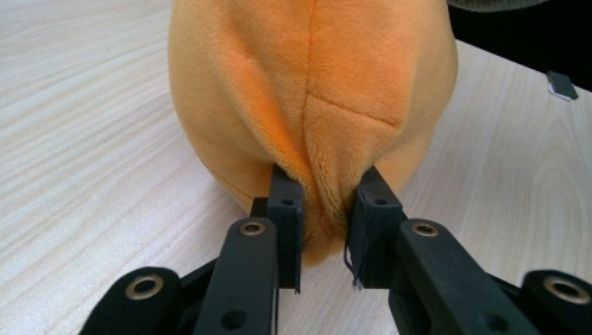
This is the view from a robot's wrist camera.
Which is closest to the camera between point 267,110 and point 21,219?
point 267,110

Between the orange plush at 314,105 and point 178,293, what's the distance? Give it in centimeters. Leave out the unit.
5.1

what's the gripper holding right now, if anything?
it's pinching a soft, fuzzy orange plush between its two black jaws.

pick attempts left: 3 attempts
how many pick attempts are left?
there are 3 attempts left.

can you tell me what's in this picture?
a black two-jawed gripper is pinching a fuzzy orange plush thing above a pale wood-grain surface, with something black in the top right corner.

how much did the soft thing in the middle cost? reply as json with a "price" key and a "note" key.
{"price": null, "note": "can't tell the price from a photo"}

